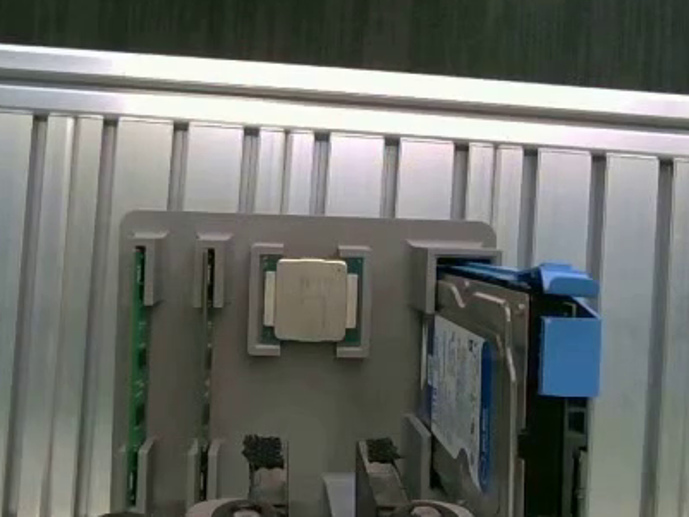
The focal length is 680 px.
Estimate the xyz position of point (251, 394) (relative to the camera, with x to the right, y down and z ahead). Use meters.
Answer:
(-0.051, 0.074, 0.374)

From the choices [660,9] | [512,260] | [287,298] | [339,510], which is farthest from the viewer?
[660,9]

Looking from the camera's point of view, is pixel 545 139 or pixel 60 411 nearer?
pixel 60 411

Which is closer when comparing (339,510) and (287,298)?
(339,510)

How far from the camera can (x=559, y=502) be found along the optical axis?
9.43 inches

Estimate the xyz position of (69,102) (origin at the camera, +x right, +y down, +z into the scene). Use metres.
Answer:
(-0.155, -0.088, 0.364)

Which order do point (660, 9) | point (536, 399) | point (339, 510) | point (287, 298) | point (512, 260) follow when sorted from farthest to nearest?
1. point (660, 9)
2. point (512, 260)
3. point (287, 298)
4. point (339, 510)
5. point (536, 399)

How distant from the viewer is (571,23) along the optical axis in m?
1.26

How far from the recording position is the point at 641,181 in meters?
0.40

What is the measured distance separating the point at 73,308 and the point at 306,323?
0.13 metres

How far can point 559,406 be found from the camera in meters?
0.24

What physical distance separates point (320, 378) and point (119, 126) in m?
0.18

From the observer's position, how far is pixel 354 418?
1.250ft

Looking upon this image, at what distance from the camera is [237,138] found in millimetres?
375

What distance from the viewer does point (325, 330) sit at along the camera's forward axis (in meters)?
0.36

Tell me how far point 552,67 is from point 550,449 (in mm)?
1144

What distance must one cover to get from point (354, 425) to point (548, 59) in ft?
3.47

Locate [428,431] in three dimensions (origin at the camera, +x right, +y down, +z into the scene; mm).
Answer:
(42, 87, 352)

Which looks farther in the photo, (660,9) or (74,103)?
(660,9)

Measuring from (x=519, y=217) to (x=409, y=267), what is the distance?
73 millimetres

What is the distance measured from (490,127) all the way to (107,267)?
231mm

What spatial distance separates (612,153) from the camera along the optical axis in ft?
1.32

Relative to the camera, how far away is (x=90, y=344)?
0.37 metres
